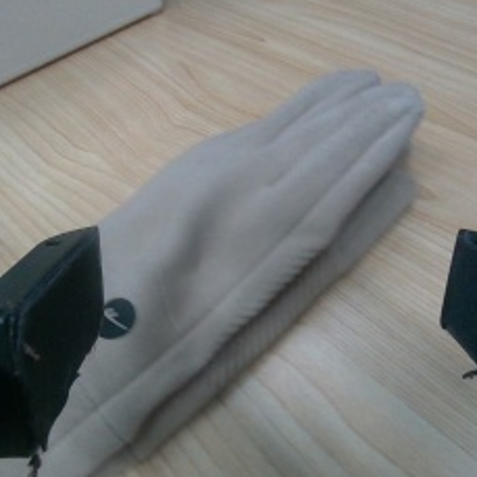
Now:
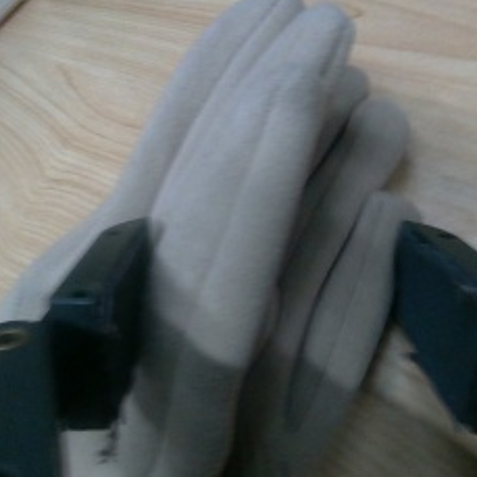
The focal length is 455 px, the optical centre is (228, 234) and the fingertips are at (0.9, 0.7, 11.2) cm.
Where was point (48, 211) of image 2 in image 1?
[174, 141]
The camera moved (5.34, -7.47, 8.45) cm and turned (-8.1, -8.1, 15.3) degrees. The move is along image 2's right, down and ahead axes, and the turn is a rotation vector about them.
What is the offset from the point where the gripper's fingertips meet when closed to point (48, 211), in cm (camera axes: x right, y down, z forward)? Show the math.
Same point in image 1: (174, 141)
Lens distortion: small
Without the rotation = (174, 141) rotated by (8.1, 8.1, -15.3) degrees = (205, 83)
Parallax in x = 205 - 48 = 157 px
Pixels from centre = 205 - 228 = -23 px
Depth = (focal length × move right - pixels from centre × move ahead) / parallax = (455 × 5.34 - (-23) × 8.45) / 157 = (2429.7 - (-194.35)) / 157 = 2624.05 / 157 = 16.7 cm
Right of the camera = (x - centre x) × depth / focal length = (48 - 228) × 16.7 / 455 = -6.6 cm
Down from the camera = (y - centre y) × depth / focal length = (211 - 234) × 16.7 / 455 = -0.8 cm
Offset = (right, down, depth) - fingertips = (-6.6, -0.8, 16.7) - (0.9, 0.7, 11.2) = (-7.5, -1.5, 5.5) cm
Would the fingertips close on that exact spot? no
